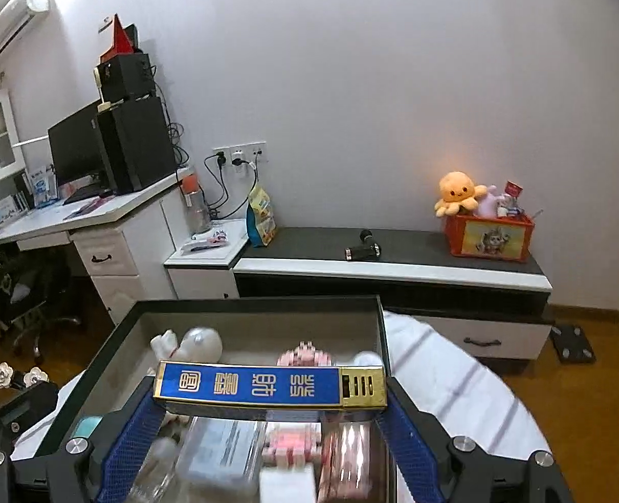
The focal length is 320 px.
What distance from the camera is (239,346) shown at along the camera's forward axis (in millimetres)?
329

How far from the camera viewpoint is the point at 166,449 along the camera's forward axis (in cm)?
19.8

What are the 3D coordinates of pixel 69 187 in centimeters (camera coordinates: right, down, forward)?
(-143.6, -46.4, 150.7)

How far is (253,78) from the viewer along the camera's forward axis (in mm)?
1128

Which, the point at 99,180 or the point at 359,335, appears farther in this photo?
the point at 99,180

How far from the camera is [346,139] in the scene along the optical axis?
1.191 meters

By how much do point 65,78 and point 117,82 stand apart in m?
0.782

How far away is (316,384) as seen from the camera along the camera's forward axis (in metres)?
0.095

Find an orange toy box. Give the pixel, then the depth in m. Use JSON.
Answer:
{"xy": [489, 238], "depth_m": 1.017}

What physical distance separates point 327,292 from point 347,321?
0.767 metres

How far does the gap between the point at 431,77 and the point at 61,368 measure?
2.172 meters

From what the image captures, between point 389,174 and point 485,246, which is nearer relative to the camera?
point 485,246

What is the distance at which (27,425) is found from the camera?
0.086 metres

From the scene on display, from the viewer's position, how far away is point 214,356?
291 mm

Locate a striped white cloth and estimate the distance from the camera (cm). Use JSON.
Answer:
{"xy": [468, 399], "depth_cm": 24.3}

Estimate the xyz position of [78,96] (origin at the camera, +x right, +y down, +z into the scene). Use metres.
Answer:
(-1.224, -0.941, 1.257)

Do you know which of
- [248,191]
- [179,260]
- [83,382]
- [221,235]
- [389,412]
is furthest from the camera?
[248,191]

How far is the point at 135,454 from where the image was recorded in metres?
0.066

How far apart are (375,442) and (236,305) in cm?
20.1
